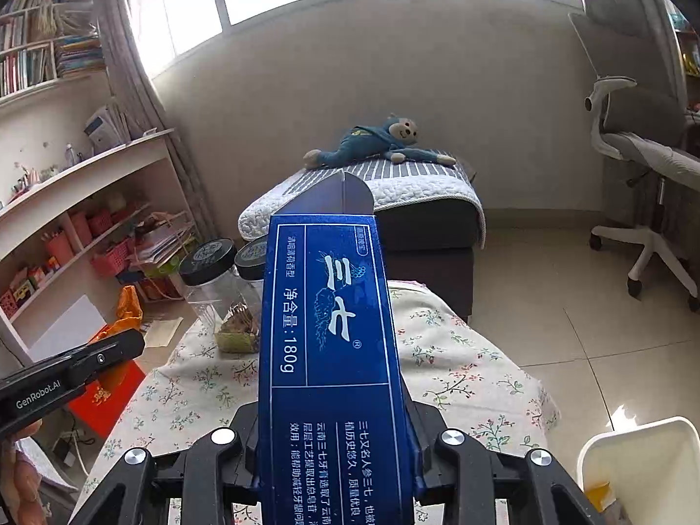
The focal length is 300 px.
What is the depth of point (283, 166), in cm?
116.9
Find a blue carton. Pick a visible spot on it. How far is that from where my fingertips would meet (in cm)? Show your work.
Where the fingertips would meet: pixel (342, 390), depth ≈ 12.9 cm
Blue carton: pixel (335, 473), depth ≈ 7.8 cm
Forward = object depth - fingertip depth = 7.8 - 12.9 = -5.1 cm
Right of the fingertips ≈ -0.2 cm
Down from the fingertips ≈ 1.2 cm
Straight-line distance = sqrt(forward^2 + right^2 + down^2) = sqrt((-5.1)^2 + (-0.2)^2 + 1.2^2) = 5.2 cm
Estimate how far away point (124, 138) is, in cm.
95.6
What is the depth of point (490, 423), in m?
0.28
